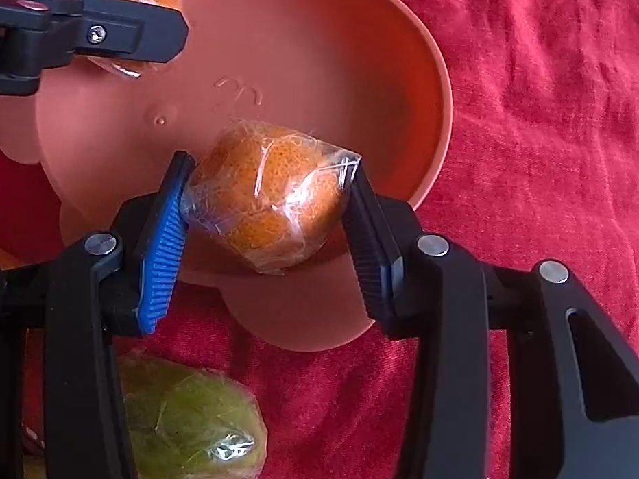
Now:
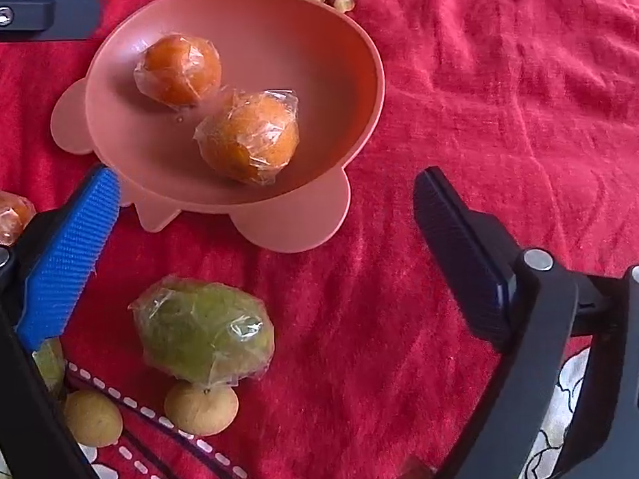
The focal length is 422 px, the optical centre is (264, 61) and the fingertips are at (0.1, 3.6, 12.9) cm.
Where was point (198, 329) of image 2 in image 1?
[166, 447]
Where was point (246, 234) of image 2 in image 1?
[241, 319]
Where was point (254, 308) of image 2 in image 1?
[243, 417]
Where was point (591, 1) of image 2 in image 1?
out of view
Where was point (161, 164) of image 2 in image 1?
[128, 188]
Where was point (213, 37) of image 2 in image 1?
[216, 5]
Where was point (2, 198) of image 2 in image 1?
out of view
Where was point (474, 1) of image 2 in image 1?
[550, 0]
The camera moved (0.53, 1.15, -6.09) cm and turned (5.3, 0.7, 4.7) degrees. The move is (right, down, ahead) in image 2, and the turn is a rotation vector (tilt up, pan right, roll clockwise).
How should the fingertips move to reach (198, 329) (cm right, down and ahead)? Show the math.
Match in image 1: (166, 447)
Lens distortion: too large to triangulate
Depth by eye: about 11.9 cm
Right of the camera: about -2.2 cm
Down from the camera: about 9.0 cm
Offset = (right, down, depth) - fingertips = (-2.2, 9.0, 11.9) - (0.1, 3.6, 12.9) = (-2.3, 5.4, -1.0) cm
Between the fingers? no
